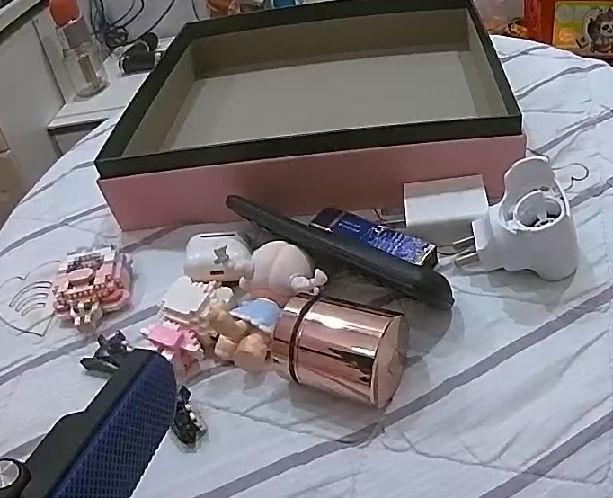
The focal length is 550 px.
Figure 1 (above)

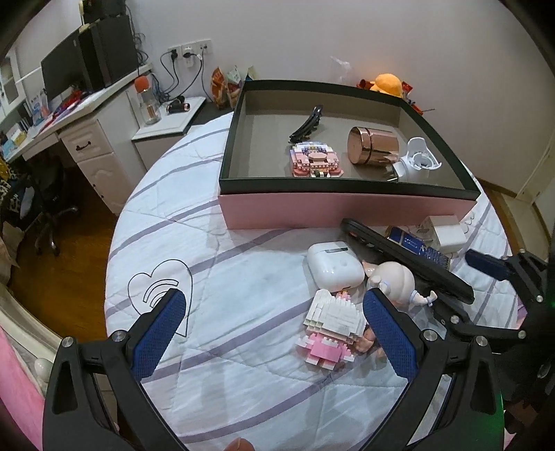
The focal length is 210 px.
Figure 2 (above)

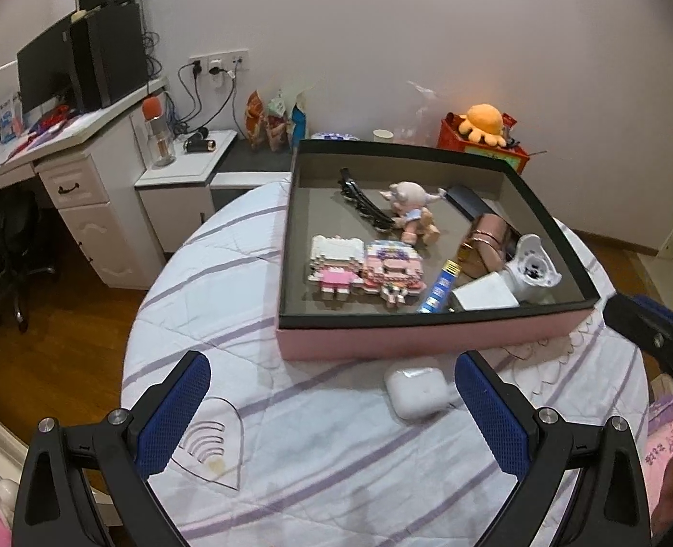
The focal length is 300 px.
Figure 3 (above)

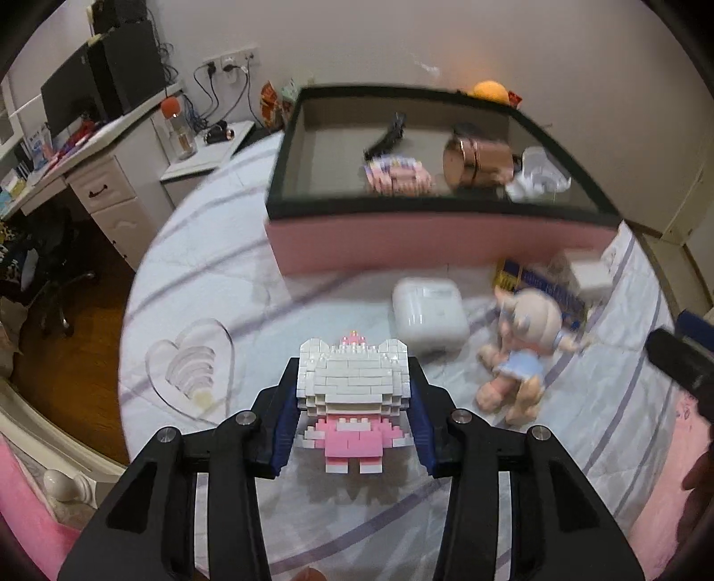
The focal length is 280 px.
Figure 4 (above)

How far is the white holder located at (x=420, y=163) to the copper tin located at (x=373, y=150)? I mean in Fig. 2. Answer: ~63 millimetres
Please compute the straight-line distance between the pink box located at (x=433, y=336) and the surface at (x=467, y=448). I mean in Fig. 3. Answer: Somewhere around 88 millimetres.
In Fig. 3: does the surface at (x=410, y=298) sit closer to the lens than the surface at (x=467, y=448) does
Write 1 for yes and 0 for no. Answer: 0
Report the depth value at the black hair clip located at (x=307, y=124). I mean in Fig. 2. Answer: Estimated at 257 millimetres.
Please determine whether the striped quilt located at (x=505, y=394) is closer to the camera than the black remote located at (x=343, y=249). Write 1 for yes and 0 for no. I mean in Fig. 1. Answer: 1
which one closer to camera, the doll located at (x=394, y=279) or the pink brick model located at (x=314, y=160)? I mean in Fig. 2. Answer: It looks like the doll is nearer.
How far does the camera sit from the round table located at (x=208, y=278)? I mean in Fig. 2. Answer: The camera is 164 millimetres from the round table located at (x=208, y=278).
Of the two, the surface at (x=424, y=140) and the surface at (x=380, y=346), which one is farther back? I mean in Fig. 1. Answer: The farther one is the surface at (x=424, y=140).
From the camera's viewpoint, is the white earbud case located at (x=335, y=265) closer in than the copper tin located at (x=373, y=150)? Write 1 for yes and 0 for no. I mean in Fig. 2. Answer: 1
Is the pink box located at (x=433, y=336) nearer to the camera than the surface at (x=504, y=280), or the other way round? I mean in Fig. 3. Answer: It looks like the pink box located at (x=433, y=336) is nearer.
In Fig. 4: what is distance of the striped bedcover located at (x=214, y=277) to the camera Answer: About 173 millimetres.
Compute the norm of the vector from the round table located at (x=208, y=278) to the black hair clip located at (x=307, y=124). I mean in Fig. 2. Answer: About 223 millimetres apart.
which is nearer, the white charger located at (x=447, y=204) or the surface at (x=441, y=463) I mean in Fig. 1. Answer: The closer one is the surface at (x=441, y=463).
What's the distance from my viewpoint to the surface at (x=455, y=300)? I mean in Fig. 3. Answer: The surface at (x=455, y=300) sits about 227 millimetres away.
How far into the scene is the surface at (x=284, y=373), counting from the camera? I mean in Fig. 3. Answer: 201 millimetres or so.
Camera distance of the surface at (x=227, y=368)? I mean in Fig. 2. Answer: I'd say 125 millimetres.
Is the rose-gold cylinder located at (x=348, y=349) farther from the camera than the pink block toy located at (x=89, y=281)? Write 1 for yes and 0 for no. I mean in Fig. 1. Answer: 0
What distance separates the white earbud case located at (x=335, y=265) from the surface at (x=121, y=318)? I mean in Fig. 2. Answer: Around 186 millimetres.
